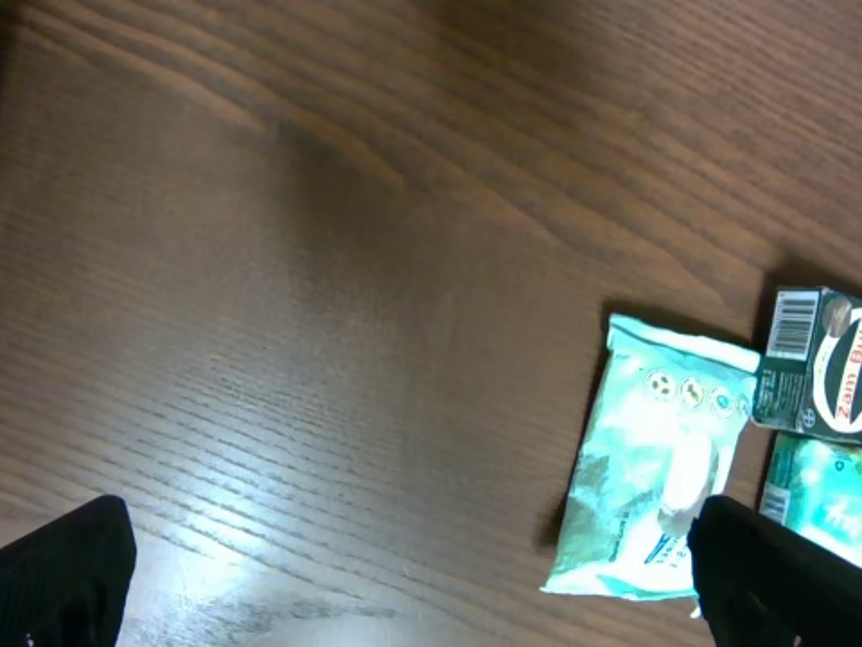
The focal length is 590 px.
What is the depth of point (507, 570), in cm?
26.8
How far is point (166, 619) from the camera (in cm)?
25.1
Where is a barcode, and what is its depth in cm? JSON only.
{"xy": [794, 311], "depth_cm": 26.0}
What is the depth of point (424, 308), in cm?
25.9
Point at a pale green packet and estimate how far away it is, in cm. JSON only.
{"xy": [679, 380], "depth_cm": 24.5}
